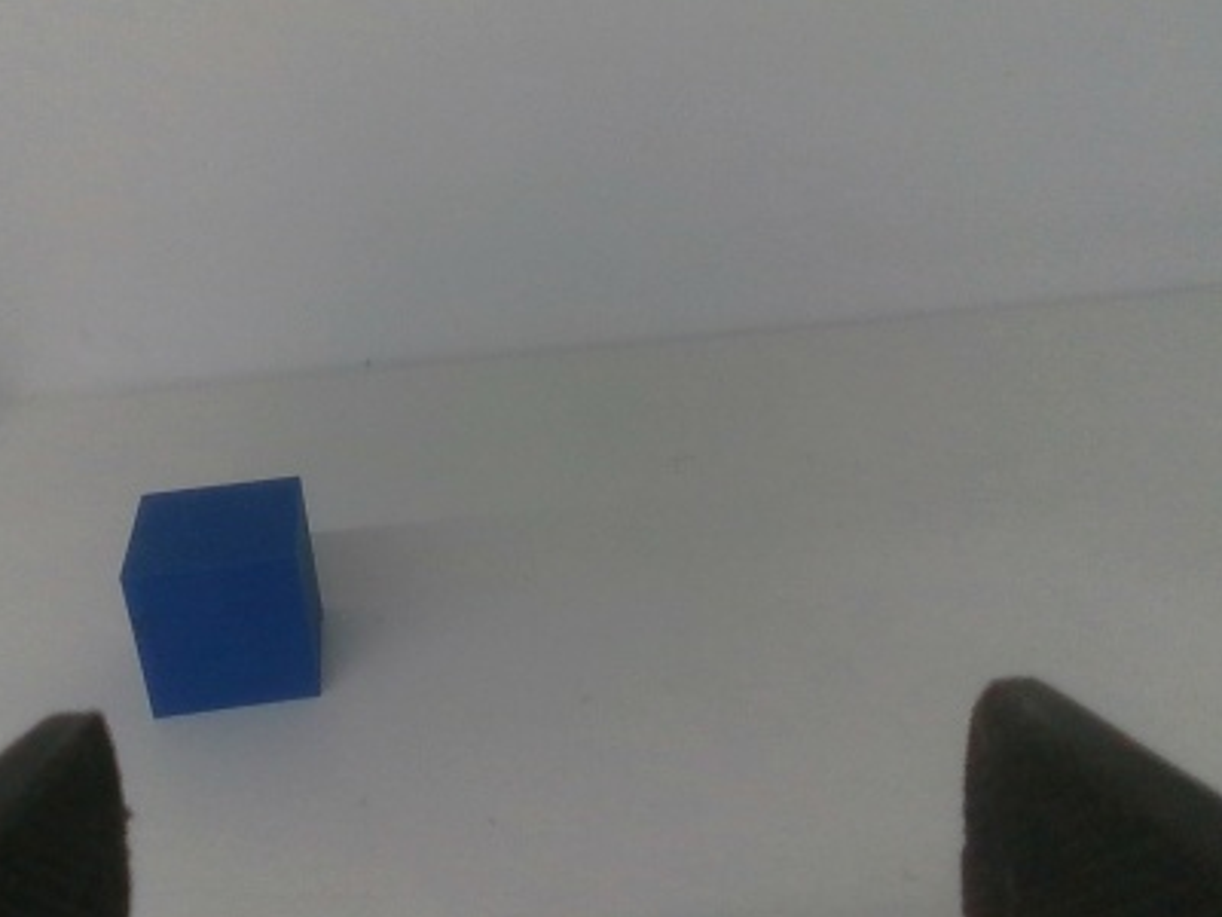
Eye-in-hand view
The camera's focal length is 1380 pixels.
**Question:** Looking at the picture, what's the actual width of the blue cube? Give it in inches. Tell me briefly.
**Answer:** About 2 inches across.

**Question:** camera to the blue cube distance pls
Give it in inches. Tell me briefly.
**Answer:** About 16 inches from the camera.

